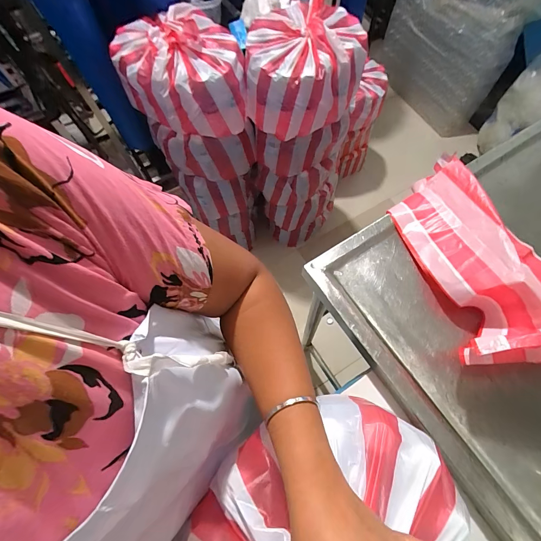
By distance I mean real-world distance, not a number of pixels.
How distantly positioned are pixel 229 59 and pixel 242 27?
0.725ft

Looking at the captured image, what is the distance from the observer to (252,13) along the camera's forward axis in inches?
36.43

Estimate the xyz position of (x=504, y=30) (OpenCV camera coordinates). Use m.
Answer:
(1.138, -1.154, 1.422)

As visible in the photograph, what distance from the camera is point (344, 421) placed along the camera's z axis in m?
0.325

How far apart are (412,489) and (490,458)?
0.813 feet

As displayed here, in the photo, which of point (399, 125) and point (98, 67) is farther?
point (399, 125)

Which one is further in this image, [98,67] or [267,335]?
[98,67]

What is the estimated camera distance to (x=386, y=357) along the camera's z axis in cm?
46.5

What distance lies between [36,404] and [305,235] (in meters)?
1.360

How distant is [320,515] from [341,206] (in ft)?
5.130

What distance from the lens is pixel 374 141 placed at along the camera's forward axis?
1.988 metres

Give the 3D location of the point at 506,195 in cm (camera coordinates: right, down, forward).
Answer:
(47.3, -14.8, 57.5)

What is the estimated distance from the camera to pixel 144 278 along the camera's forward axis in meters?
0.220

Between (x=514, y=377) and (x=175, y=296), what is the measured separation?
0.538 m

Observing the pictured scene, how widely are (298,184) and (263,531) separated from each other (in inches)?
41.03

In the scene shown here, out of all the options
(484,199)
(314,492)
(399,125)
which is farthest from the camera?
(399,125)

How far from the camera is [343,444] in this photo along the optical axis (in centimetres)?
30.3

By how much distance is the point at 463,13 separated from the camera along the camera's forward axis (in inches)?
55.99

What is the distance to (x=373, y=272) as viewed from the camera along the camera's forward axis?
0.529 m

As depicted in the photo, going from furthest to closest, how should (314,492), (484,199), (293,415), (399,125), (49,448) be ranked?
(399,125), (484,199), (293,415), (314,492), (49,448)

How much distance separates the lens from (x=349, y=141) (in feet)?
4.699

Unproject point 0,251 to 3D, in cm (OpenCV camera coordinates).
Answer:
(-12.9, -0.9, 15.7)

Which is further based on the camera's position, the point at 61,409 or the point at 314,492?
the point at 314,492
